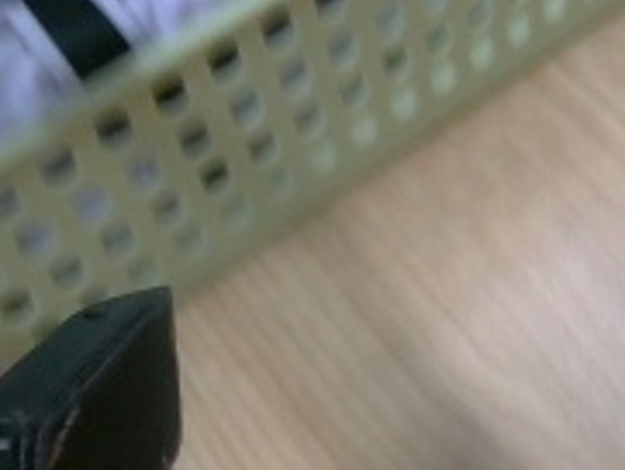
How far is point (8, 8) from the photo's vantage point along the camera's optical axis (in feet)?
0.689

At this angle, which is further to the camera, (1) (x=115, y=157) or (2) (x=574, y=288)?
(2) (x=574, y=288)

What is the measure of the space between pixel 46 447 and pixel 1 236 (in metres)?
0.120

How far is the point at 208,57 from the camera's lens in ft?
0.589

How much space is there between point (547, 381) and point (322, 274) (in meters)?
0.073

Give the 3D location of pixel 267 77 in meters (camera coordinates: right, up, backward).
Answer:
(-0.010, 0.038, -0.189)

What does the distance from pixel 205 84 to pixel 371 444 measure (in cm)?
9.7

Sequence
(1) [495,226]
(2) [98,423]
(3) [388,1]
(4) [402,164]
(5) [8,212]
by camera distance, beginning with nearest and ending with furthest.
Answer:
1. (2) [98,423]
2. (5) [8,212]
3. (3) [388,1]
4. (1) [495,226]
5. (4) [402,164]

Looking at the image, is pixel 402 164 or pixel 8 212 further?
pixel 402 164

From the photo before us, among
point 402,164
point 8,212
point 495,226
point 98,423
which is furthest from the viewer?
point 402,164

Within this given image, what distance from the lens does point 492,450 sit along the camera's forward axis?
0.180 metres

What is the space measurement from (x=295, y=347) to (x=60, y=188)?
7.5 centimetres

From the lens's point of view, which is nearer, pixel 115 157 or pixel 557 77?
pixel 115 157

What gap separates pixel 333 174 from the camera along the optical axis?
0.227 metres

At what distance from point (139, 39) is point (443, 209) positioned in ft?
0.316

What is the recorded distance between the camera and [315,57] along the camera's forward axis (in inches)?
7.62

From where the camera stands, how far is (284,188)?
22.0cm

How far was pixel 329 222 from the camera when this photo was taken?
0.233 meters

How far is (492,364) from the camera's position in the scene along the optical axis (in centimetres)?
19.3

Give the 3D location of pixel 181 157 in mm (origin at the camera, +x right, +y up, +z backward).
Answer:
(-31, 19, -191)

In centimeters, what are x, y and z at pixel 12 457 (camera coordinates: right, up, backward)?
(-2.4, -1.8, -6.3)

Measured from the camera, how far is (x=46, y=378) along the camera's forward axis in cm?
7.3

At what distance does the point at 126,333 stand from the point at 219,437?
12.6cm
